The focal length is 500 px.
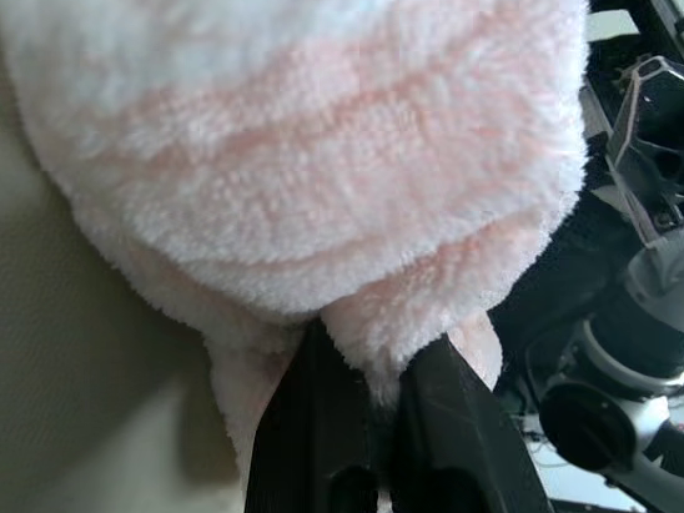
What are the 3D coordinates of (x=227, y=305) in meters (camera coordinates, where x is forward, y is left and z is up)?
(0.073, 0.017, -0.007)

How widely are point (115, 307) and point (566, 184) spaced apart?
2.86 inches

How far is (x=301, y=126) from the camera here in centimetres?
5.5

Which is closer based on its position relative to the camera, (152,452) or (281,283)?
(281,283)

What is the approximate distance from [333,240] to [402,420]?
25mm

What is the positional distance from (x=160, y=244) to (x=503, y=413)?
0.050m

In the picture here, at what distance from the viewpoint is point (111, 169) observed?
6.0 cm

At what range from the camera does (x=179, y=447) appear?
0.103 metres

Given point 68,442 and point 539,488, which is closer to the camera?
point 539,488

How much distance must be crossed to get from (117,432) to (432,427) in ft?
0.202

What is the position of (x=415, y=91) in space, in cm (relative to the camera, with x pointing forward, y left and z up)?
(5.6, -0.8, 1.8)

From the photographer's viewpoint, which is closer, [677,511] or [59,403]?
[59,403]

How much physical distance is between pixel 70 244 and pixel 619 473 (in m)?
0.355

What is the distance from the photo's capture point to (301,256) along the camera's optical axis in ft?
0.198

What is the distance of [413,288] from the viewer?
6.3 cm

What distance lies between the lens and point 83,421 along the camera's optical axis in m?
0.083

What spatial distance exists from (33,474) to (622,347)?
297 mm

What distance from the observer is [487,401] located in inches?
2.57

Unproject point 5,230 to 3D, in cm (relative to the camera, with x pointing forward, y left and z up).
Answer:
(6.8, 4.8, 0.4)

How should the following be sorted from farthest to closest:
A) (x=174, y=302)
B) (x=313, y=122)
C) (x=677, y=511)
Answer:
1. (x=677, y=511)
2. (x=174, y=302)
3. (x=313, y=122)

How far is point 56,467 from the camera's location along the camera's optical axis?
8.1cm

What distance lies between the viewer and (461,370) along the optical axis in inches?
2.56

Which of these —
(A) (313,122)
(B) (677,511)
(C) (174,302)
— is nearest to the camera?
(A) (313,122)
